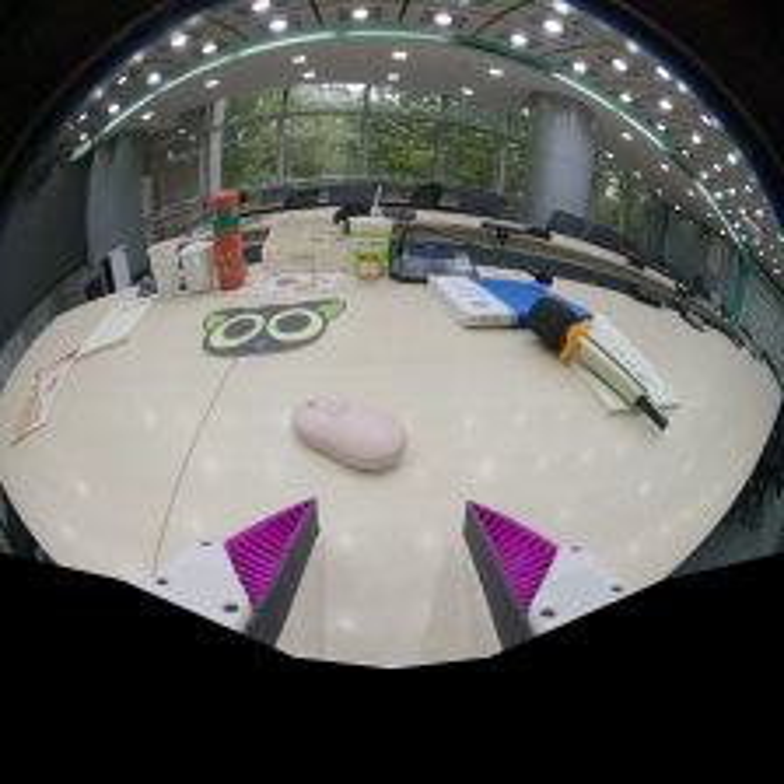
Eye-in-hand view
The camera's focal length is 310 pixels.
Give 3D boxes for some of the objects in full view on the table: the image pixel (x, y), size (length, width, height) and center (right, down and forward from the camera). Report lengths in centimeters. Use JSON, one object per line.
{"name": "pink computer mouse", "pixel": [358, 435], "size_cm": [9.8, 4.6, 3.0], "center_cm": [-3.8, 3.7, 25.7]}

